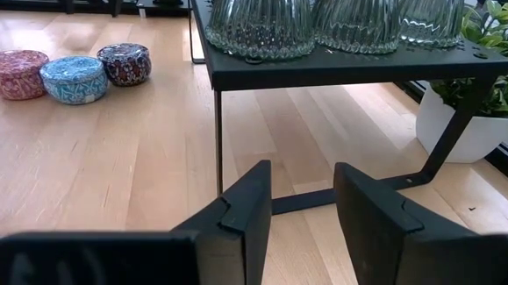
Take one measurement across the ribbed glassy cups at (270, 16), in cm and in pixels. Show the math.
Actual size ≈ 5.9 cm
Edge pixels: (211, 16), (311, 16)
Size in pixels = 311 − 211 = 100 px
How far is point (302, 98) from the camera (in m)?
0.400
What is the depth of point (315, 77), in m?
0.162
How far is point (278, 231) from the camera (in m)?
0.227
